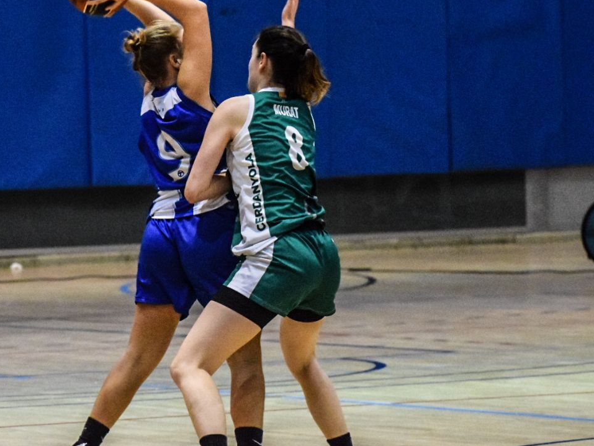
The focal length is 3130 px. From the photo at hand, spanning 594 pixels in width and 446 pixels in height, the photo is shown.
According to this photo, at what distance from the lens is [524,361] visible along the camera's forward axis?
19652 mm

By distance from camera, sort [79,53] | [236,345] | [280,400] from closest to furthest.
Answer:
[236,345] → [280,400] → [79,53]

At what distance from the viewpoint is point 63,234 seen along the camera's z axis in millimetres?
39534

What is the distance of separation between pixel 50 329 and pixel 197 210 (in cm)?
1382

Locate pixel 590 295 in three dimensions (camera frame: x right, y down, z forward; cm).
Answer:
(260, 64, 2777)

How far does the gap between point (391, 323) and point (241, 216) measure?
1380cm

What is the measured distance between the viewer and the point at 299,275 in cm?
1068

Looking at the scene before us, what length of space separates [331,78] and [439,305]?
521 inches

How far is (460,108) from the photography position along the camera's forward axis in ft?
139

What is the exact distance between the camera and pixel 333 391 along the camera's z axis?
37.8 ft

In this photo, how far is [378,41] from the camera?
41543 mm

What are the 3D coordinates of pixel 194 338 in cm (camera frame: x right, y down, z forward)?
(-35, 39, 1067)

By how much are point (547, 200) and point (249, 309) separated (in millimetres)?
33724

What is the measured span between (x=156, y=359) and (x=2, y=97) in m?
26.6

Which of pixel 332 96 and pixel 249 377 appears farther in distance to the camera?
pixel 332 96

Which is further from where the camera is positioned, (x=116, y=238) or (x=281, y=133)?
(x=116, y=238)

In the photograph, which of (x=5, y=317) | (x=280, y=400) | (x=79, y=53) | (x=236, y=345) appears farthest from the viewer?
(x=79, y=53)

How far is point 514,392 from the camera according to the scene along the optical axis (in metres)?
16.9

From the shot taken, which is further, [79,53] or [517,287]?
[79,53]

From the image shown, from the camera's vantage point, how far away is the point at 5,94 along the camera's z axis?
3788 centimetres

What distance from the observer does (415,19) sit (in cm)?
4187

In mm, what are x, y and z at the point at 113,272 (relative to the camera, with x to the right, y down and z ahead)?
(-2110, 569, 36034)

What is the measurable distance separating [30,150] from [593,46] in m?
9.36
